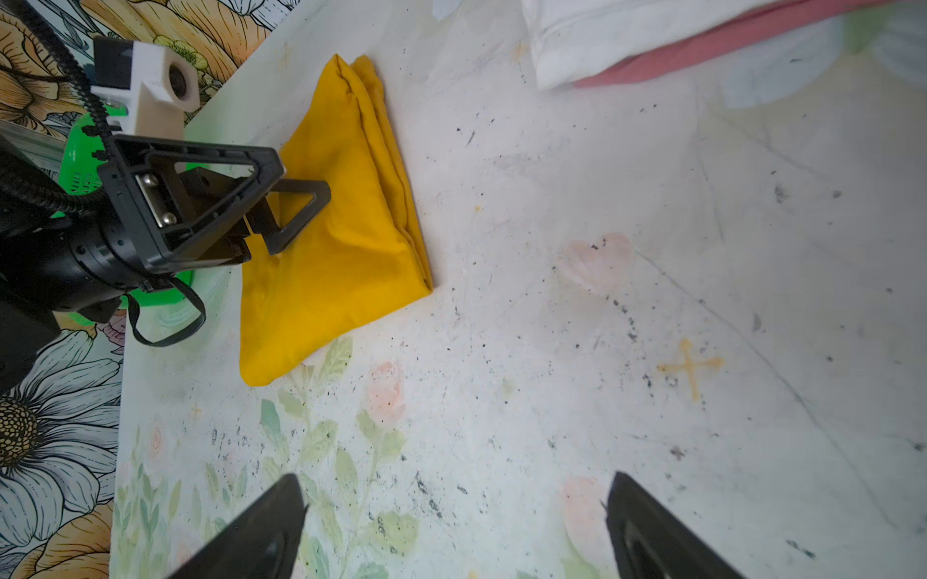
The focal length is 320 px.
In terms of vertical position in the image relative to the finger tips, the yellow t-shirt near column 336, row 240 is further up.
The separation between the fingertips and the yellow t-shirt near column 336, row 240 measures 230 mm.
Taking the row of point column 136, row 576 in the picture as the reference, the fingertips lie above it.
